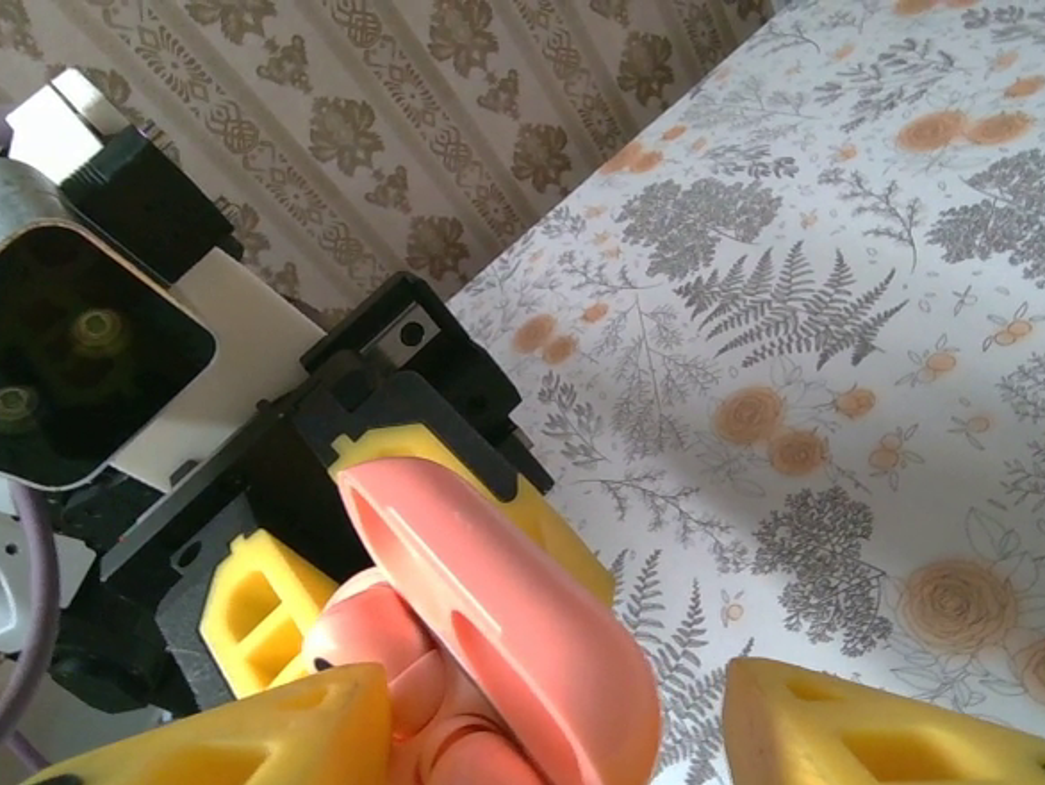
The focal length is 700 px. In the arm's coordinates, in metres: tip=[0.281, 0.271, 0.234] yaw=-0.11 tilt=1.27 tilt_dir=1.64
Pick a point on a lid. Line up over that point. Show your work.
Lid: pixel (509, 607)
Where the gripper would land: (557, 693)
Gap right in the picture ≈ 0.008 m (as if seen from straight overhead; perspective puts the point's pixel left of the landing spot)
Gap up in the picture ≈ -0.003 m
Picture right, in the arm's axes = (cos(yaw), sin(yaw)) = (cos(-0.11), sin(-0.11)) = (0.994, -0.110)
Picture up, in the arm's axes = (-sin(yaw), cos(yaw)) = (0.110, 0.994)
Move = gap right * picture right + gap up * picture up = 0.008 * (0.994, -0.110) + (-0.003) * (0.110, 0.994) = (0.008, -0.004) m
Goal = tip + move = (0.281, 0.271) + (0.008, -0.004) = (0.289, 0.267) m
Length of the move = sqrt(0.008^2 + (-0.004)^2) = 0.009 m
Lined up to begin with (within 0.02 m)? 0.009 < 0.02, so yes
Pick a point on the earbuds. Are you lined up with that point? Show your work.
Earbuds: pixel (375, 652)
Where the gripper would land: (557, 693)
Gap right in the picture ≈ -0.020 m
Gap up in the picture ≈ 0.004 m
Picture right, in the arm's axes = (cos(yaw), sin(yaw)) = (cos(-0.11), sin(-0.11)) = (0.994, -0.110)
Picture up, in the arm's axes = (-sin(yaw), cos(yaw)) = (0.110, 0.994)
Move = gap right * picture right + gap up * picture up = -0.020 * (0.994, -0.110) + 0.004 * (0.110, 0.994) = (-0.019, 0.006) m
Goal = tip + move = (0.281, 0.271) + (-0.019, 0.006) = (0.262, 0.277) m
Length of the move = sqrt((-0.019)^2 + 0.006^2) = 0.01992 m
Lined up (within 0.02 m)? 0.01992 < 0.02, so yes
